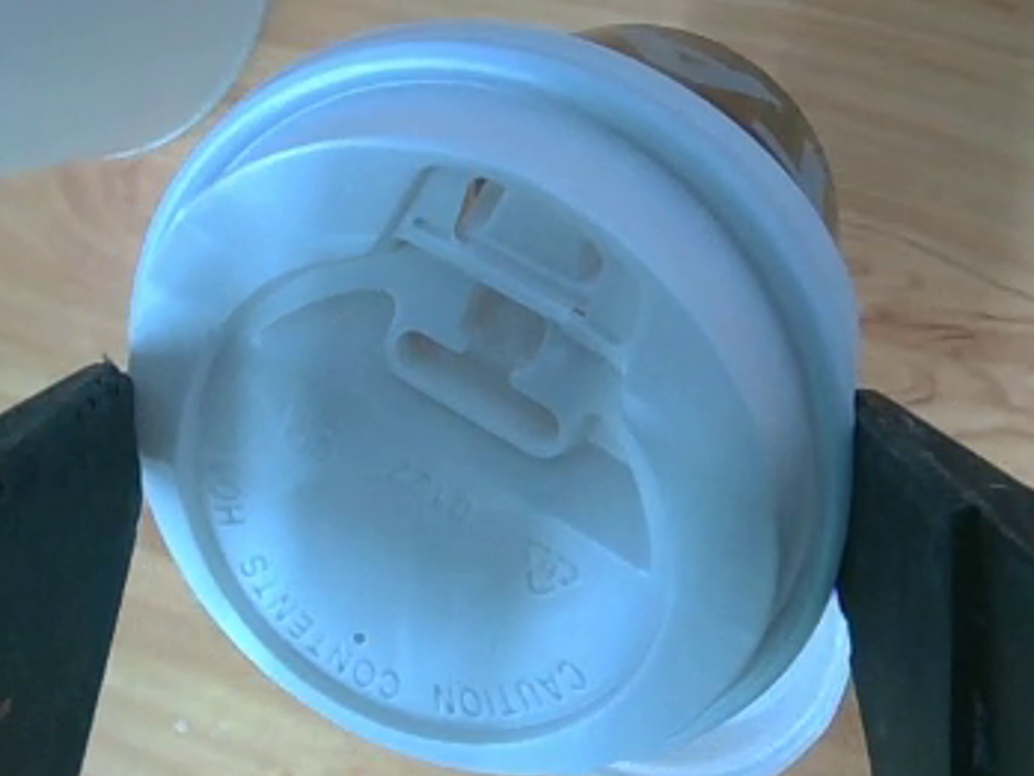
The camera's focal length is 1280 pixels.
A grasp on the white lid located at (488, 337) requires a jaw opening of about 7.7 centimeters.
